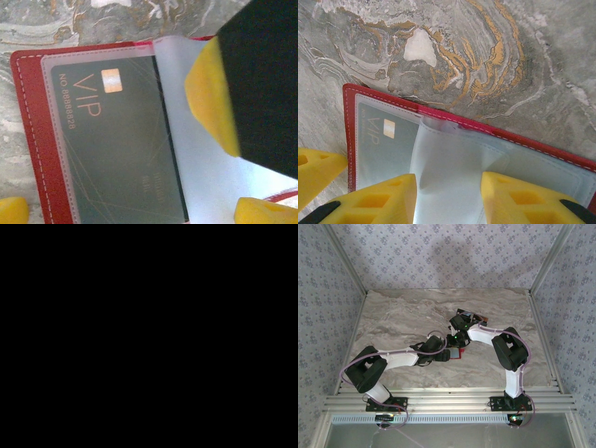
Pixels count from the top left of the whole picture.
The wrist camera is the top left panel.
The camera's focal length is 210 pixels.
How far away along the pointing direction is the red card holder @ x=29, y=152 from the gripper fingertips?
14 millimeters

which direction should the robot hand go, and how much, to face the red card holder @ x=29, y=152 straight on
47 millimeters to the left; 20 millimeters up

How far to the side of the end effector does the translucent plastic sleeve @ x=206, y=184 lie?
39 millimeters to the right

Straight-line distance, gripper fingertips to the black credit card @ x=121, y=162?
21 millimeters

how far in front of the tool tip is the translucent plastic sleeve @ x=206, y=184, along the approach
18 millimeters

